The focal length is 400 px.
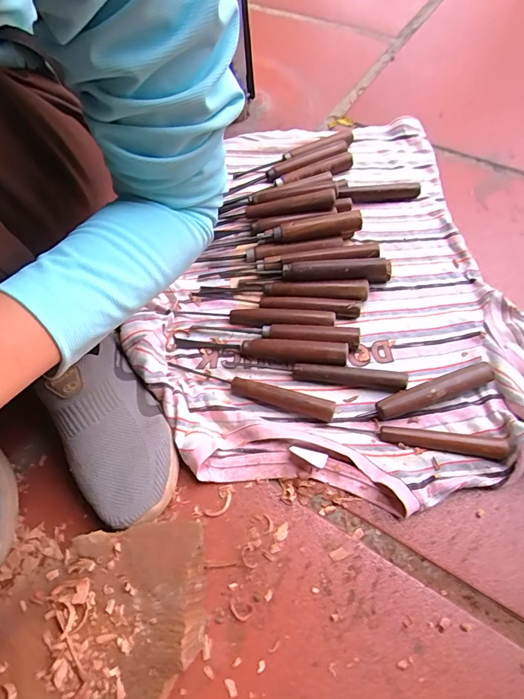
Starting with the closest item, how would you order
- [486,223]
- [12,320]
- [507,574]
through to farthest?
1. [12,320]
2. [507,574]
3. [486,223]

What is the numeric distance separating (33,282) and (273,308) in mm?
269

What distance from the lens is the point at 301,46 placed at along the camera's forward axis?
823 mm

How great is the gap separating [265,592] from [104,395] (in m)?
0.207

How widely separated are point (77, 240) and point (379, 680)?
0.359 m

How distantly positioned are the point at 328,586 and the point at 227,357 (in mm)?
225

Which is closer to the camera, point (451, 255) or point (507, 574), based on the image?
point (507, 574)

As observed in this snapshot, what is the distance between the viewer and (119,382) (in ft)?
1.170

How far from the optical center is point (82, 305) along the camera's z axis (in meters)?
0.210

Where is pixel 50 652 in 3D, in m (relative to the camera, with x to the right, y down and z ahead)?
(-0.129, 0.185, 0.245)

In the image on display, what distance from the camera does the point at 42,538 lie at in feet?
1.126

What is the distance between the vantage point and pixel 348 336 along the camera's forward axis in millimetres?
407

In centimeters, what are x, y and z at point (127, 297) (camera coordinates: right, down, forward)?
(-7.9, -3.0, 23.4)

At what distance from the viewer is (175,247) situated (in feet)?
0.850

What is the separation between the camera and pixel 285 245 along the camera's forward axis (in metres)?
0.469

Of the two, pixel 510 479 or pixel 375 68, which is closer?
pixel 510 479

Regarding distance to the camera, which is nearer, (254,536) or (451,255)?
(254,536)

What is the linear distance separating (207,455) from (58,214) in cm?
22.0

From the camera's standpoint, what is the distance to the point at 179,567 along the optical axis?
0.867 ft

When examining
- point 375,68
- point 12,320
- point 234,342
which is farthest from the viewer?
point 375,68

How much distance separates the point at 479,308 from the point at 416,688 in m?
0.350

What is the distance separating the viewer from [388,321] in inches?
17.25

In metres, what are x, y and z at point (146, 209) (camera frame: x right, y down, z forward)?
(-0.073, -0.088, 0.252)
